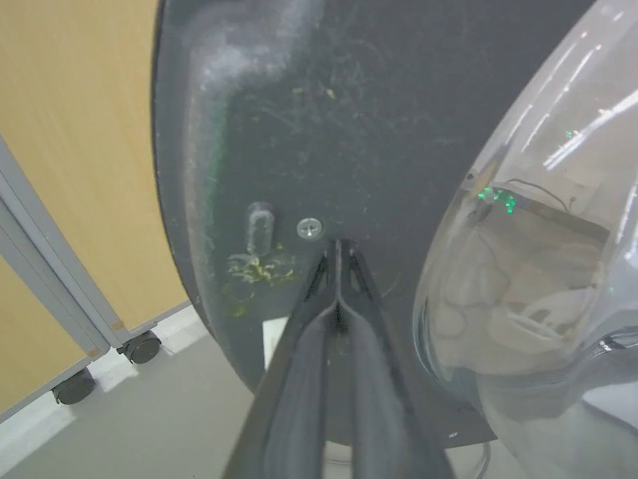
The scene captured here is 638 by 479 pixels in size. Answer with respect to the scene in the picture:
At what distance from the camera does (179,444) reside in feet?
1.851

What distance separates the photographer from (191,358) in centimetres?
69.8

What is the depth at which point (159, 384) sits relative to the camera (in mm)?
658

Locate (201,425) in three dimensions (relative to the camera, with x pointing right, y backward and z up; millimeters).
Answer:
(-208, -589, -328)

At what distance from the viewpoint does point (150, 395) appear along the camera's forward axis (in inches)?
25.22

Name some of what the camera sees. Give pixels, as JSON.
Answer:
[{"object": "screw", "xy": [310, 227]}, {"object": "wood-coloured partition", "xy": [55, 134]}]

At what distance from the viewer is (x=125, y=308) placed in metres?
0.591

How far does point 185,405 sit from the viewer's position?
0.621m

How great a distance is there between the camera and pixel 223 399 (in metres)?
0.621

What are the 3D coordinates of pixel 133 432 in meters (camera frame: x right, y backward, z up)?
(-0.323, -0.586, -0.338)

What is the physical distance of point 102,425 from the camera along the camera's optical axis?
0.600m
